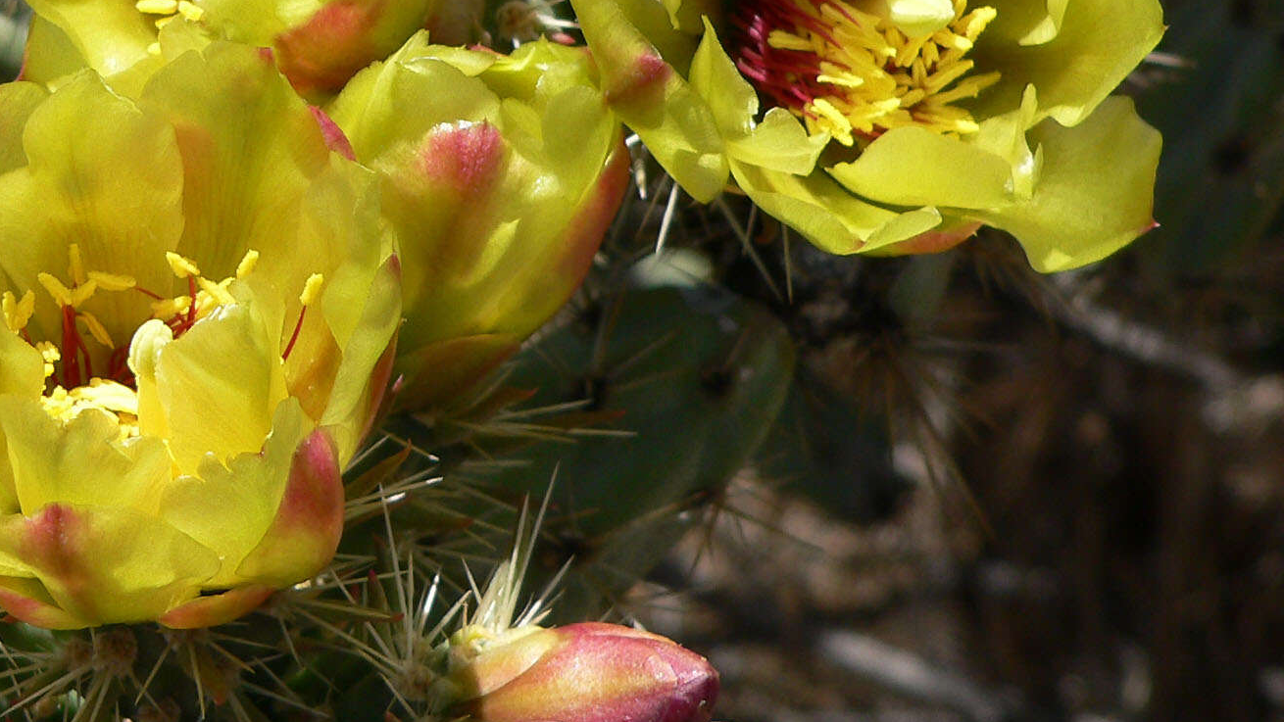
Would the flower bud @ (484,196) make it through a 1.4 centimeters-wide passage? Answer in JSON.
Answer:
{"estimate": false}
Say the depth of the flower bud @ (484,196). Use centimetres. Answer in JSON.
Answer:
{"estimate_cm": 23}
